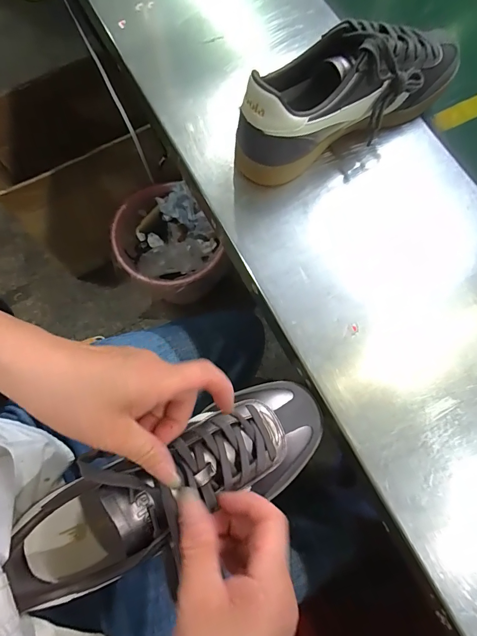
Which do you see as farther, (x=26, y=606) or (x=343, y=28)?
(x=343, y=28)

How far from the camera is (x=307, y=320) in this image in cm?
35.6

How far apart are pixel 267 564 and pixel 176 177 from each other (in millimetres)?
852

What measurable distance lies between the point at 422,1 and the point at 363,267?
1.870 ft

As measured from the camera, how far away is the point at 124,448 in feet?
0.751

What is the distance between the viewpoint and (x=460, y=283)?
403mm

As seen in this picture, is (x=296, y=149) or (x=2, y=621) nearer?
(x=2, y=621)

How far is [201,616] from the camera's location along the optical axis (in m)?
0.196

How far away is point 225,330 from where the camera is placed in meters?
0.521

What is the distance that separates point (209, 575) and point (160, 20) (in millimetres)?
572

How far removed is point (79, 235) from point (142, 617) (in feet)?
2.561

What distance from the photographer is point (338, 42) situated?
33.9cm

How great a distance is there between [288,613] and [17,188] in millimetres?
810

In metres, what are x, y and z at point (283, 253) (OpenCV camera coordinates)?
(0.045, -0.065, 0.373)

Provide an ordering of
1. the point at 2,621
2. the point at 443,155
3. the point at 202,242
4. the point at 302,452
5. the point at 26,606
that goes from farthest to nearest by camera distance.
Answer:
1. the point at 202,242
2. the point at 443,155
3. the point at 302,452
4. the point at 26,606
5. the point at 2,621

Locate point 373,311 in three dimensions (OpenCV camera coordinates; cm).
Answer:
(16.2, -0.8, 44.3)

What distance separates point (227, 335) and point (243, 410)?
209 millimetres

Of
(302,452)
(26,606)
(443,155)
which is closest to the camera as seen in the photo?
(26,606)

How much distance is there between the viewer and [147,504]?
0.846 feet

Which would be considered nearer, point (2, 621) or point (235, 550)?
point (2, 621)

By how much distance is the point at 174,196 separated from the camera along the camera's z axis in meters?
0.874

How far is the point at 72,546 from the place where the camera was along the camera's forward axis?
304 mm

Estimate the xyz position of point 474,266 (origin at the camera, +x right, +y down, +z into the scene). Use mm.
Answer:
(254, -55, 396)
